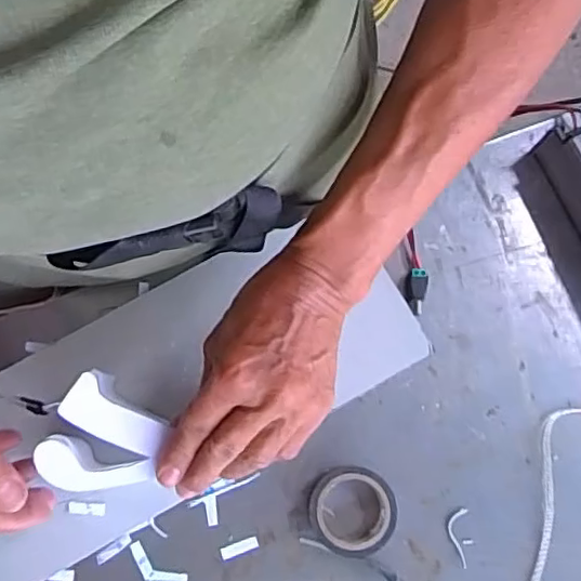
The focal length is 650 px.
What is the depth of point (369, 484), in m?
0.42
